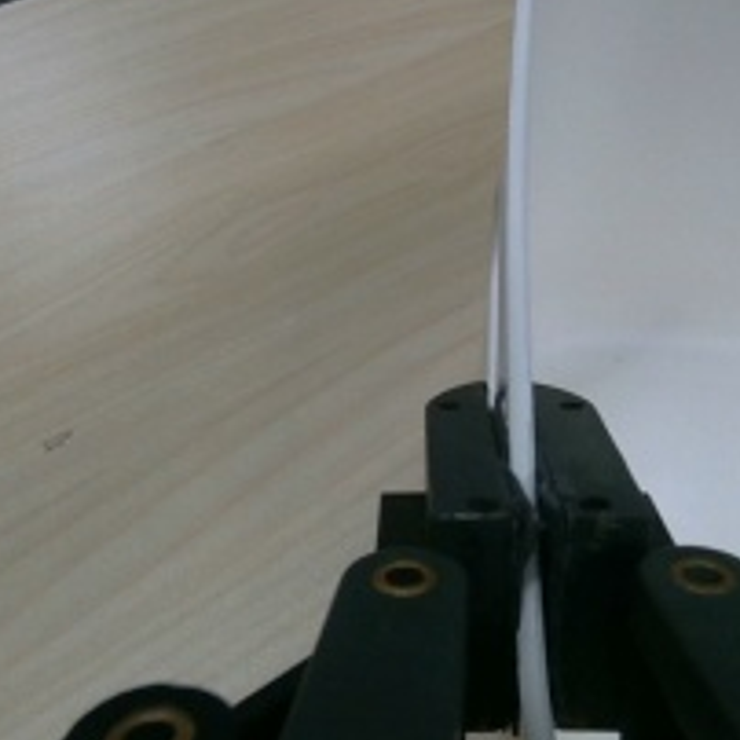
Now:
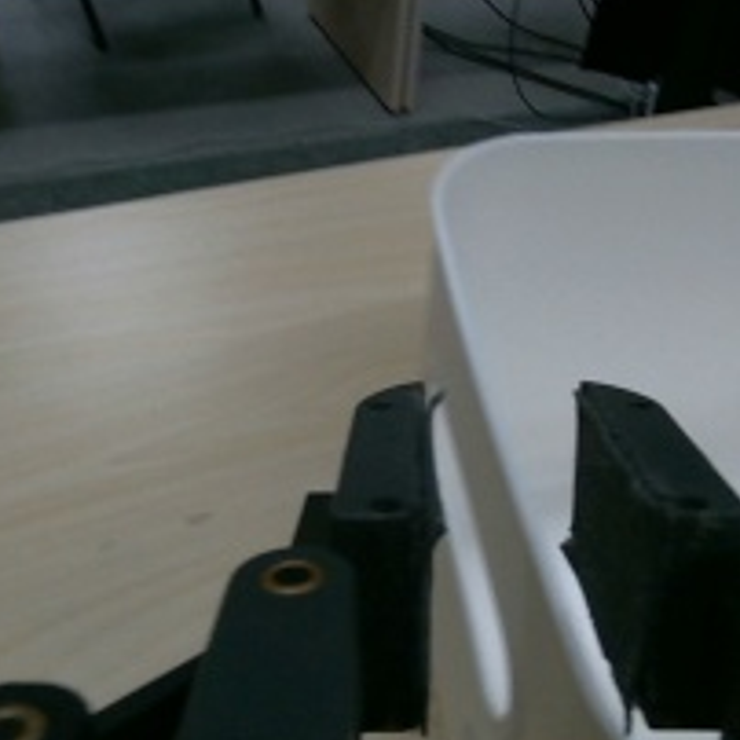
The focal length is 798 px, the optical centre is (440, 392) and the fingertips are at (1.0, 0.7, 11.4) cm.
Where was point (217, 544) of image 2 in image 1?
[85, 470]
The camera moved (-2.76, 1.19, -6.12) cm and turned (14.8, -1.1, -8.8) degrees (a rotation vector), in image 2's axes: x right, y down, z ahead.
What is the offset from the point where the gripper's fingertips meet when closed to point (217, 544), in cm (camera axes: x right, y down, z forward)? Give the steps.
Same point in image 1: (85, 470)
Lens distortion: small
Corrected for the turn = (85, 470) rotated by (-14.8, 1.1, 8.8) degrees = (61, 627)
Parallax in x = 61 - 217 = -156 px
Pixels from centre = 61 - 440 = -379 px
Depth = (focal length * move right - pixels from centre * move ahead) / parallax = (798 * (-2.76) - (-379) * (-6.12)) / (-156) = (-2202.48 - 2319.48) / (-156) = -4521.96 / (-156) = 29.0 cm
Right of the camera = (x - centre x) * depth / focal length = (217 - 440) * 29.0 / 798 = -8.1 cm
Down from the camera = (y - centre y) * depth / focal length = (544 - 392) * 29.0 / 798 = 5.5 cm
From the fingertips = (right, down, depth) - fingertips = (-8.1, 5.5, 29.0) - (1.0, 0.7, 11.4) = (-9.1, 4.8, 17.6) cm
Between the fingers? no
